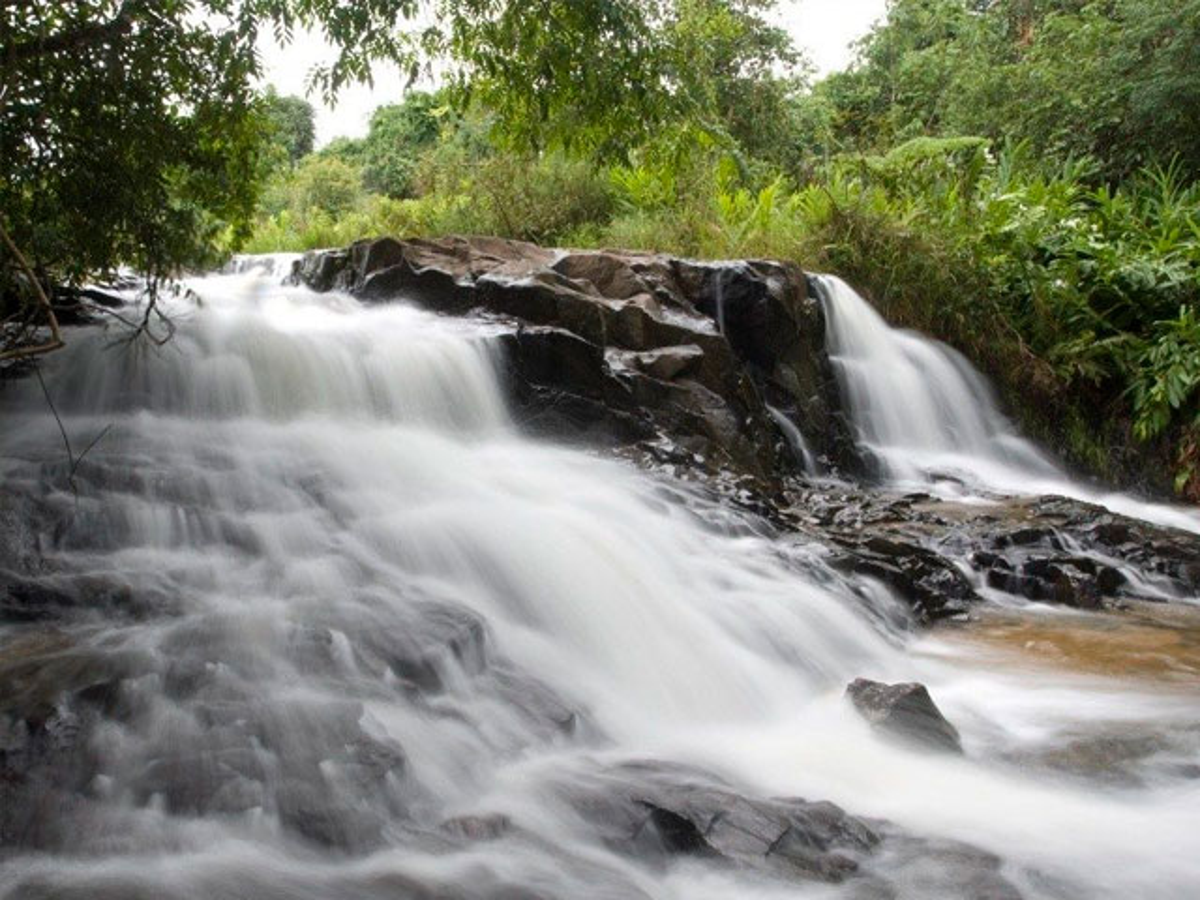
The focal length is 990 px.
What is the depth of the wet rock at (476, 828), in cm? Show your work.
Opposite edges: (441, 828), (511, 824)
Physical size ≈ 19.2 cm
Apparent size = √((511 - 441)² + (828 - 824)²) = 70 px
Distance from the camera = focal length × physical size / apparent size = 990 × 19.2 / 70 = 271.5 cm
